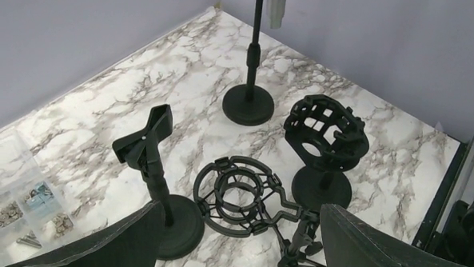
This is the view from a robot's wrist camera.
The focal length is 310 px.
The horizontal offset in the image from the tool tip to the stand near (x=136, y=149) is 11.7 centimetres to the left.
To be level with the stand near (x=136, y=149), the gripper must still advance 14.1 centimetres.
